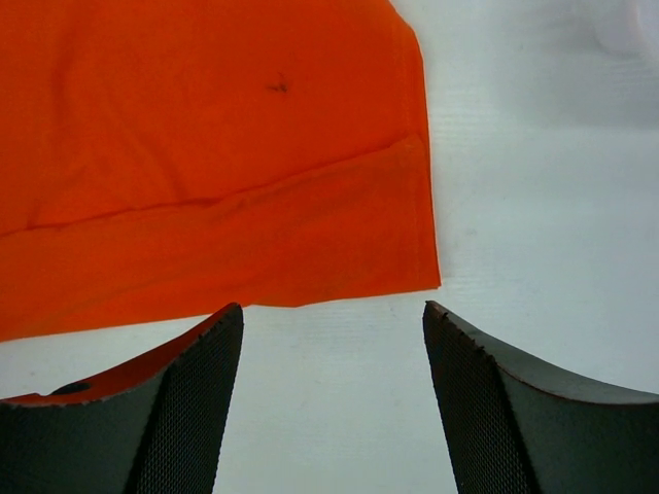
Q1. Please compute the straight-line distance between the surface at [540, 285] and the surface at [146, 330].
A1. 305 mm

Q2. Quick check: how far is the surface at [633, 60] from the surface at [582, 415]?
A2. 294 mm

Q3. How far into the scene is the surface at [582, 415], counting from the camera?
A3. 54 mm

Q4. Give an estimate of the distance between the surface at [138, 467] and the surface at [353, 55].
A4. 262 mm

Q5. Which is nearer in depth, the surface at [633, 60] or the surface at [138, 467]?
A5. the surface at [138, 467]

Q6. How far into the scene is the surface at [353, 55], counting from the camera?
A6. 266 mm

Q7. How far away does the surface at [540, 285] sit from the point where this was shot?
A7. 293 mm

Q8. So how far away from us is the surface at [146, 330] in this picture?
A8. 323 mm

